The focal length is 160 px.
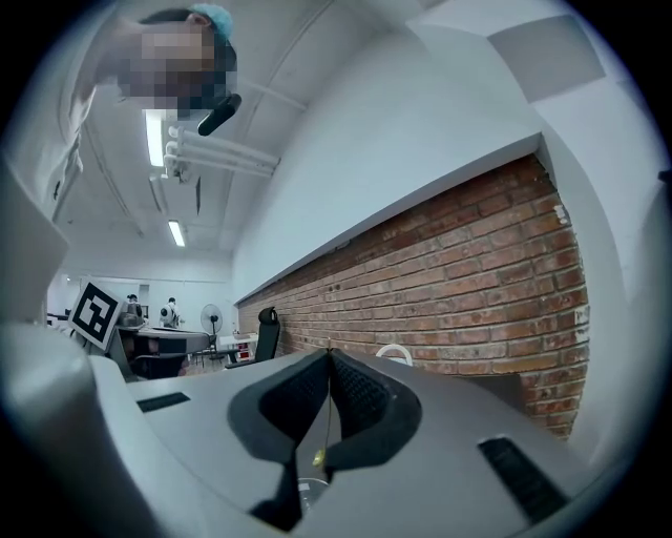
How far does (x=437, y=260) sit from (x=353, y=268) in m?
0.43

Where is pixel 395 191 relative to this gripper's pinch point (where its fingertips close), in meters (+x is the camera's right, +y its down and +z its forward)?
(0.232, -0.343, 0.429)

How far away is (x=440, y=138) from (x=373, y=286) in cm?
67.0

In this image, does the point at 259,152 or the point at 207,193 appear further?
the point at 207,193

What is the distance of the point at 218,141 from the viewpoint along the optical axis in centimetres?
118.6

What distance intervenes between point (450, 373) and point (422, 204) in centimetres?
67.2

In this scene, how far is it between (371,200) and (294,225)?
69.4cm

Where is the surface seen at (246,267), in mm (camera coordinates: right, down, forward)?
(-1503, -40, 2496)

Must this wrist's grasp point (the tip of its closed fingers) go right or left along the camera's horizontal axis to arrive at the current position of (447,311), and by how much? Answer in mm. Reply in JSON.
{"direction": "right", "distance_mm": 415}

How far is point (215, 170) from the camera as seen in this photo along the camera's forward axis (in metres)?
1.87

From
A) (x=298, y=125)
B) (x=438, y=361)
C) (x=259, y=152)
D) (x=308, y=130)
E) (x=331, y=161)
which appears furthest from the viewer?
(x=259, y=152)

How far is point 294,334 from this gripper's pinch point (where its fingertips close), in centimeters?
139.9

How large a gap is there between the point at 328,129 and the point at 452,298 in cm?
126.9

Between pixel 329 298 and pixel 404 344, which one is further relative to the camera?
pixel 329 298

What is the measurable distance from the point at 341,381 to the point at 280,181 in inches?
72.08

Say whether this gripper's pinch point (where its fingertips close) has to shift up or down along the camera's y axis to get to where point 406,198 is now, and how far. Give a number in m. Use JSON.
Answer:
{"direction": "up", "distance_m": 0.312}

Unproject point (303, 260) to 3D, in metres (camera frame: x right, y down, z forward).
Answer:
(-0.210, -0.066, 1.067)

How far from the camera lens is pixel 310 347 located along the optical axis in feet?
3.75

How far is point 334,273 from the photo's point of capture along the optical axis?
3.229 feet

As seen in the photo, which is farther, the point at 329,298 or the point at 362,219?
the point at 329,298

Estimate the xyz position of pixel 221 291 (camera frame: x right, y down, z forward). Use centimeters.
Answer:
(-319.8, 61.3, 389.7)

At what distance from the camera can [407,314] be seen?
0.61 metres

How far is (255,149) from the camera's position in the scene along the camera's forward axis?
4.780ft

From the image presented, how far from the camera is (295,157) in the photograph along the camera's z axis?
1.29 metres

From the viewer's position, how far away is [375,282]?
0.75 meters

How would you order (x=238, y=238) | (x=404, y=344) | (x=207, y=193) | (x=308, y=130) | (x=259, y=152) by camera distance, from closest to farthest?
(x=404, y=344) < (x=308, y=130) < (x=259, y=152) < (x=207, y=193) < (x=238, y=238)

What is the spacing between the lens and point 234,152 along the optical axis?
1409 millimetres
